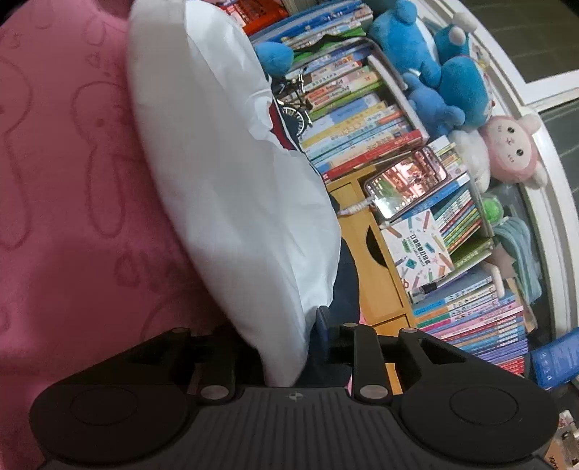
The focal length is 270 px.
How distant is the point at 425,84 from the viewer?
1.345 ft

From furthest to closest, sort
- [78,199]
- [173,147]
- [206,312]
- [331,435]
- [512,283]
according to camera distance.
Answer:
1. [512,283]
2. [206,312]
3. [173,147]
4. [78,199]
5. [331,435]

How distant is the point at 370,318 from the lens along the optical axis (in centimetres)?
43.5

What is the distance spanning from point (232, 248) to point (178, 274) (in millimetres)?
37

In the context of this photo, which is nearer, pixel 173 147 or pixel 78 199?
pixel 78 199

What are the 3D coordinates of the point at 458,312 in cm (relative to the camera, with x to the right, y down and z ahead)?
(29.0, 11.1, 41.5)

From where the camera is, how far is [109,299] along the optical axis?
0.08 meters

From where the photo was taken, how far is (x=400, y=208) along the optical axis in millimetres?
425

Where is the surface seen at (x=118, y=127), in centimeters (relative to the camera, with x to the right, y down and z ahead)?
(-9.2, -6.4, 10.9)

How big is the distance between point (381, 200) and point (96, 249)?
41.2cm

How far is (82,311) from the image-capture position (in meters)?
0.07

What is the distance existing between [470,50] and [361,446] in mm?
622

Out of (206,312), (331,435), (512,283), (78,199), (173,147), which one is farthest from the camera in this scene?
(512,283)

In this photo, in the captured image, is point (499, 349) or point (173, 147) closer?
point (173, 147)

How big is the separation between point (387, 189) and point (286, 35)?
36.1 centimetres

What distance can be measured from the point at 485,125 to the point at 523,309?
15.37 inches

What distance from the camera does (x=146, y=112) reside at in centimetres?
10.0

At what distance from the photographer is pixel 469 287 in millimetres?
411

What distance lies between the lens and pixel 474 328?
0.42 m

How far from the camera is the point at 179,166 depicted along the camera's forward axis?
10.3 centimetres

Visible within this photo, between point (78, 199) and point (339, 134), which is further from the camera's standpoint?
point (339, 134)

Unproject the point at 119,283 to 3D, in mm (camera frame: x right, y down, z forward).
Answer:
(-68, 13, 88)

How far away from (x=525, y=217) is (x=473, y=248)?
0.24m
